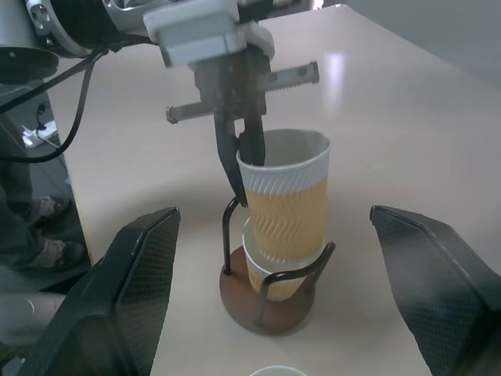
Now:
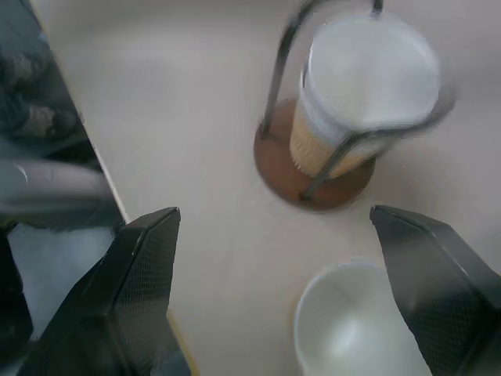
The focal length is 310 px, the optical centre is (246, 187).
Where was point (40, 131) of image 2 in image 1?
[49, 262]
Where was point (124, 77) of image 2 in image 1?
hidden
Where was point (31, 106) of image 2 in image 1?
[46, 240]
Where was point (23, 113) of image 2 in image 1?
[39, 246]
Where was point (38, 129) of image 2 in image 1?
[48, 261]
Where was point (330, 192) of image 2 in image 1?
[281, 318]
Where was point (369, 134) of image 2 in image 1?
[277, 275]
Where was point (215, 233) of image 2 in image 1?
[184, 357]
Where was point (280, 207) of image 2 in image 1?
[240, 332]
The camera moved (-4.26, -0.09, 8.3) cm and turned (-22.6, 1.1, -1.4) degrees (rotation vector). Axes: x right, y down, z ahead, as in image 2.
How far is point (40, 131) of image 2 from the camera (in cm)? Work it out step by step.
Match in image 1: (49, 262)
Lens distortion: small
With the camera's turn undone = (49, 262) rotated by (22.6, -1.1, 1.4) degrees = (43, 133)
Disparity in x = 43 - 40 = 3 px, too small to triangulate
Depth ≈ 99.8 cm
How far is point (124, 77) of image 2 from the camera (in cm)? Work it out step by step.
Match in image 1: hidden, so can't triangulate
Depth ≈ 28.3 cm
